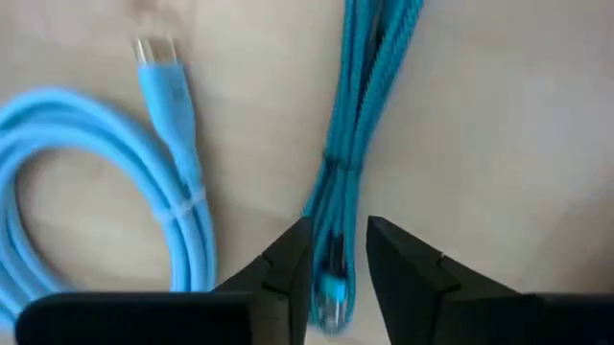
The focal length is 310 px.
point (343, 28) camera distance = 11.7 cm
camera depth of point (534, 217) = 13.9 cm
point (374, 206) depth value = 14.6 cm
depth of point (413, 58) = 12.2 cm
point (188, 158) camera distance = 13.4 cm
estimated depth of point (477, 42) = 11.7 cm
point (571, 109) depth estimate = 12.2 cm
